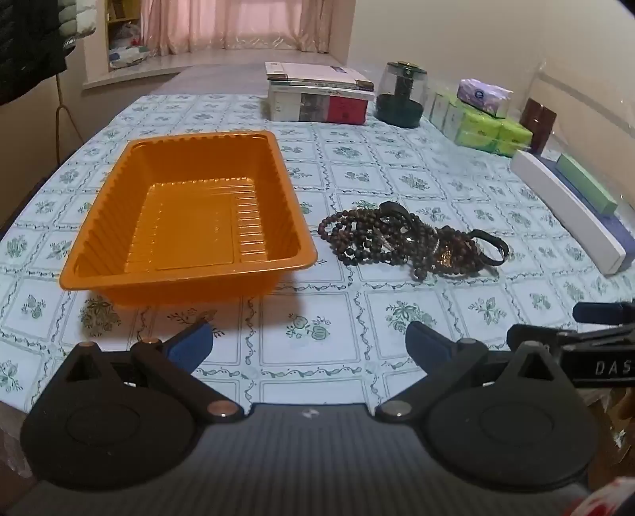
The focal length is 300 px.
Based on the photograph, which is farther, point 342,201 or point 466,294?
point 342,201

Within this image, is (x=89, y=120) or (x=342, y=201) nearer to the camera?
(x=342, y=201)

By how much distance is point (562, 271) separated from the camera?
13.32 inches

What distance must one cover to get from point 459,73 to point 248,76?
1192 mm

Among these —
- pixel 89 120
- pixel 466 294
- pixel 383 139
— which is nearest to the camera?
pixel 466 294

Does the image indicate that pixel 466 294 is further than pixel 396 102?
No

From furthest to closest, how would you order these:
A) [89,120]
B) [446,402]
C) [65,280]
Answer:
[89,120], [65,280], [446,402]

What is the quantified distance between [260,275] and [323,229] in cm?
13.5

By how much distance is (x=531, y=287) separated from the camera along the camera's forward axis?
1.014ft

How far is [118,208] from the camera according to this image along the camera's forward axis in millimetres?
277

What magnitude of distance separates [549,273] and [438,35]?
57.87 inches

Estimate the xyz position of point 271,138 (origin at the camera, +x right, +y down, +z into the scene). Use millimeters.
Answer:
(-53, -153, 381)

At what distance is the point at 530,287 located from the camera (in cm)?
30.9

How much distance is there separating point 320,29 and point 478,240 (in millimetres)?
1999

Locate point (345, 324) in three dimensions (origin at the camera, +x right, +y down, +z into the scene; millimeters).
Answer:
(32, 66, 260)

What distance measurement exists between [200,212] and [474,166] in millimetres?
533

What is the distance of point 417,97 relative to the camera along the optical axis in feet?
2.13

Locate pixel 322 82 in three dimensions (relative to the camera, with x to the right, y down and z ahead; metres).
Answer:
(0.027, -0.361, 0.563)

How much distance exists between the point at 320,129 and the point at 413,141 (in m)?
0.20

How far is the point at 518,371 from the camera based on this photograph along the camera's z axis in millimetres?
65

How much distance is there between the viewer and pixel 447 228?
347 mm

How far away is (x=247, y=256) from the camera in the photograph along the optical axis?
11.97 inches

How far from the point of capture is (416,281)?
0.999 ft
